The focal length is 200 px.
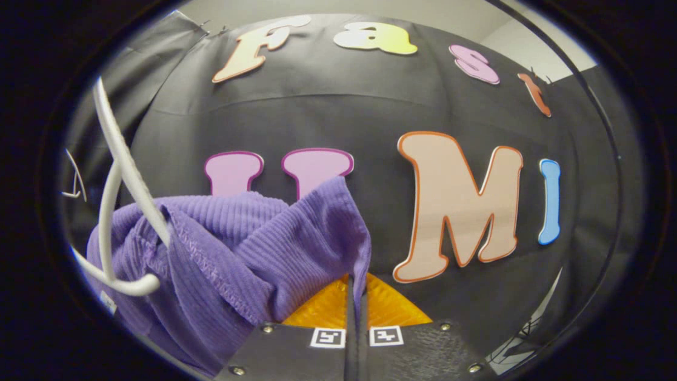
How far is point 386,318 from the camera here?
7.6 cm

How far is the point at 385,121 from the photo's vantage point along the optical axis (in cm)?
32.0

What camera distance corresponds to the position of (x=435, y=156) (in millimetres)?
288

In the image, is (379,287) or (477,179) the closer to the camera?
(379,287)

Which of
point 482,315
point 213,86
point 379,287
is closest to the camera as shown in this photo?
point 379,287

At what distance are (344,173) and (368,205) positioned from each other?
6.9 centimetres

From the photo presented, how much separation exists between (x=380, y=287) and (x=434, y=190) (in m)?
0.236

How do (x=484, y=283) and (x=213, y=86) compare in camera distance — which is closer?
(x=484, y=283)

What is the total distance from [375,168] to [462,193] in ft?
0.544

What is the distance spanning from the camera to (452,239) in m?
0.292

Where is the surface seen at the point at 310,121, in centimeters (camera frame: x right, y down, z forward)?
(-5.3, -14.1, 32.5)

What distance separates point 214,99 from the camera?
0.353 m

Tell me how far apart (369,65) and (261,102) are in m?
0.256

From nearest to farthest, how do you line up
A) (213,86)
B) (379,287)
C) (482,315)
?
(379,287)
(482,315)
(213,86)

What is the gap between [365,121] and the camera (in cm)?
32.1

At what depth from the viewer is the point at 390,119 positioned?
321 millimetres

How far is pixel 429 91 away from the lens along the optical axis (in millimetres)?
339

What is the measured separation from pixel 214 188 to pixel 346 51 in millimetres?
468

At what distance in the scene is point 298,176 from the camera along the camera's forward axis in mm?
312

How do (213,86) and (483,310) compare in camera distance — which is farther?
(213,86)

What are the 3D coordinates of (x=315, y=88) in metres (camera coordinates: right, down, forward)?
(-0.051, -0.232, 0.338)

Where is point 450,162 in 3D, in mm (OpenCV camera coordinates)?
(190, -55, 290)

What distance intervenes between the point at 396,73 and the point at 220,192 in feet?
1.544
